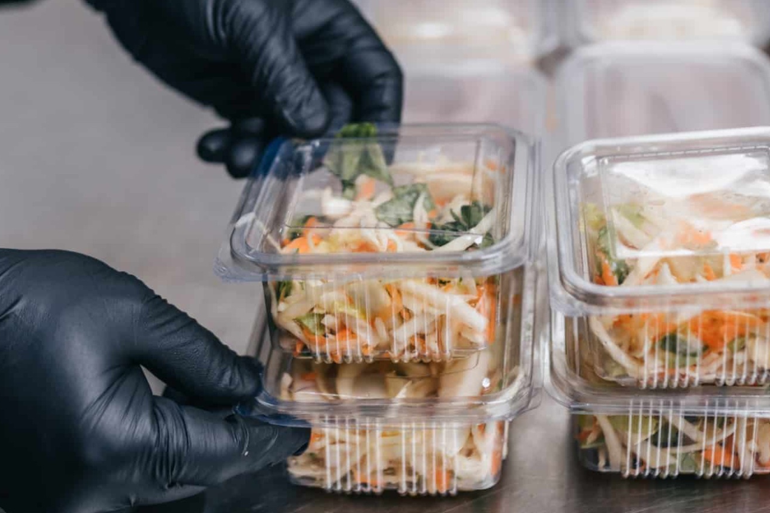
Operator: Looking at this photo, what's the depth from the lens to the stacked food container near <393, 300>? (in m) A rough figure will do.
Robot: 0.63 m
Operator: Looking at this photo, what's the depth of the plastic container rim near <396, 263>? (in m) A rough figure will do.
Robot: 0.63 m
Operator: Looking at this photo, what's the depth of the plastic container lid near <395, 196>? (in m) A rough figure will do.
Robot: 0.69 m
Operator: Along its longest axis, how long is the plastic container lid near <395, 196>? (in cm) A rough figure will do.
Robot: 13 cm
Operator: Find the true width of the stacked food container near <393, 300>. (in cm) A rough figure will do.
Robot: 13 cm
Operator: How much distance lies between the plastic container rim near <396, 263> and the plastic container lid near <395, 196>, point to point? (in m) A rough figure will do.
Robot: 0.07 m
